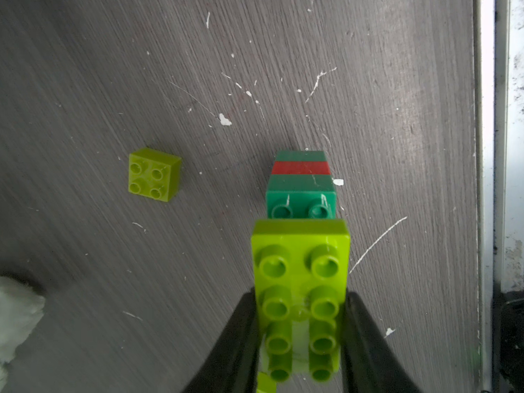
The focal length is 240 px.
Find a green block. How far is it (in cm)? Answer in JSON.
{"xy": [154, 166], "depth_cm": 18.3}
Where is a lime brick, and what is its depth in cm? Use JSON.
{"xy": [300, 249], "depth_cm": 6.6}
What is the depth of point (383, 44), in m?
0.168
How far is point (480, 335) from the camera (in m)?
0.268
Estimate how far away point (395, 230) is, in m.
0.221
